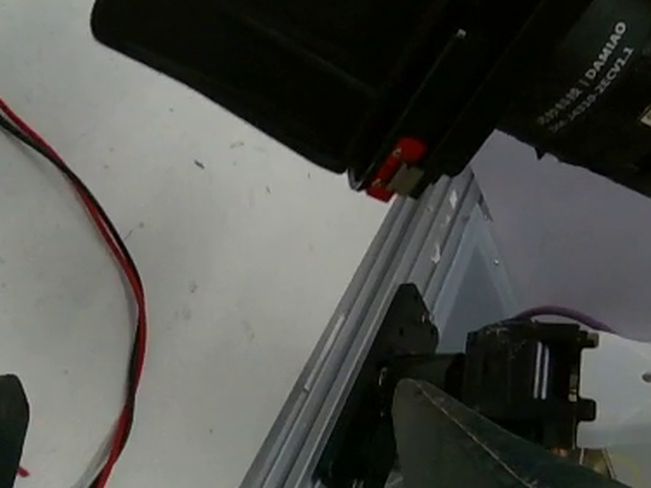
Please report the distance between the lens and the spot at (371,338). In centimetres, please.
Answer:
~52.8 cm
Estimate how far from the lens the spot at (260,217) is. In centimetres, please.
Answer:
~43.9 cm
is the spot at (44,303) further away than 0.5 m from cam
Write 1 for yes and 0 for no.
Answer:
0
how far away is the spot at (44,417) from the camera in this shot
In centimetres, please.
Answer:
~28.5 cm
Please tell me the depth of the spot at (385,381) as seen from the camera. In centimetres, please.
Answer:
~51.3 cm
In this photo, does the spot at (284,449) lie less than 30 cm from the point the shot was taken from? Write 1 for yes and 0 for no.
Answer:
0
